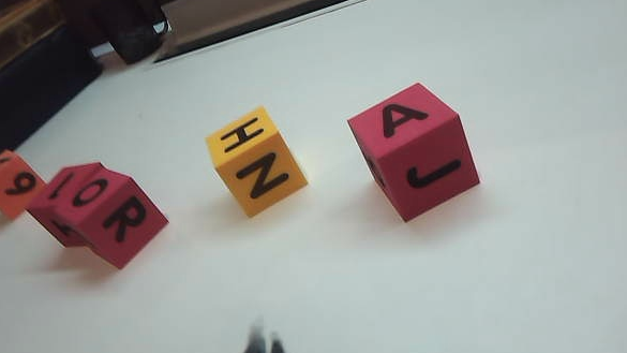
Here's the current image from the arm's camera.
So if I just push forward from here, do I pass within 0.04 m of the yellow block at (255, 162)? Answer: nope
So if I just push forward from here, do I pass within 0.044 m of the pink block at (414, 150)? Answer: nope
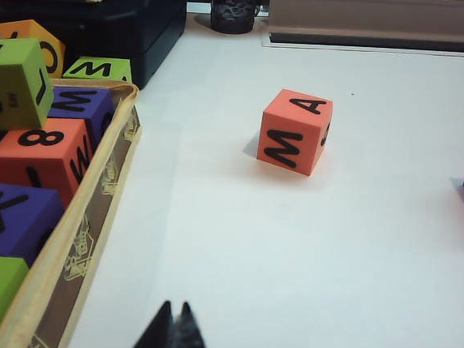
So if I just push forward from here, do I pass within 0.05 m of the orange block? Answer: nope
